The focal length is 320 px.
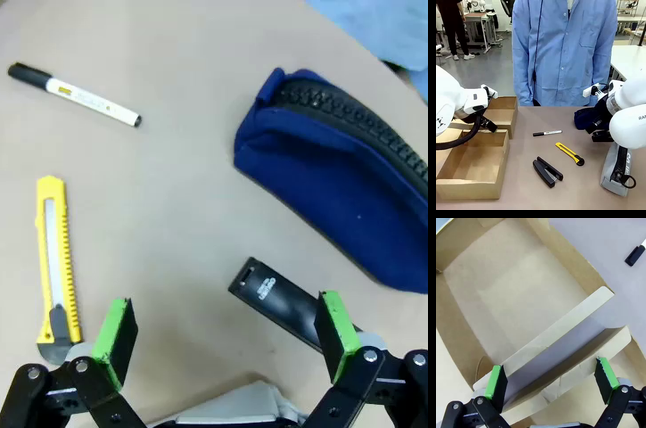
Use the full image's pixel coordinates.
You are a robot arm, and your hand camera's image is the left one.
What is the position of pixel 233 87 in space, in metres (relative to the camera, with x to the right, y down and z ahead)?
(0.017, -0.108, 0.264)

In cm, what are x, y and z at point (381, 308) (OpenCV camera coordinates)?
(15.2, 8.5, 26.0)

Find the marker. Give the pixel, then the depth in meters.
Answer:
[72, 94], 0.237 meters

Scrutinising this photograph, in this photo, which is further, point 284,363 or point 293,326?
point 284,363

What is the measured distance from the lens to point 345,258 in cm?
26.1

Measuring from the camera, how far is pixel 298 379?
0.796ft

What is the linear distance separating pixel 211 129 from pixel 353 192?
0.398 ft

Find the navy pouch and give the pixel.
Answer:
(348, 192)

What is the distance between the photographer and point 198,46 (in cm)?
26.5

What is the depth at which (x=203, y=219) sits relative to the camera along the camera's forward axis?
24.8 cm

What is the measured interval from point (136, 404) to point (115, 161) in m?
0.19

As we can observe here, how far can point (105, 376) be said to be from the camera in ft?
0.28

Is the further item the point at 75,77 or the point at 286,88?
the point at 75,77

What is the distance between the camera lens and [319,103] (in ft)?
0.61

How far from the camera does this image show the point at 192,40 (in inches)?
10.42

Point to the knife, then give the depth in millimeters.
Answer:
(57, 258), 227 millimeters

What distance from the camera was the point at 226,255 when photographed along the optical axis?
0.810 ft

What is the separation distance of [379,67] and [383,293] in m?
0.23

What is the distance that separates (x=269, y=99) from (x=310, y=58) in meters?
0.12
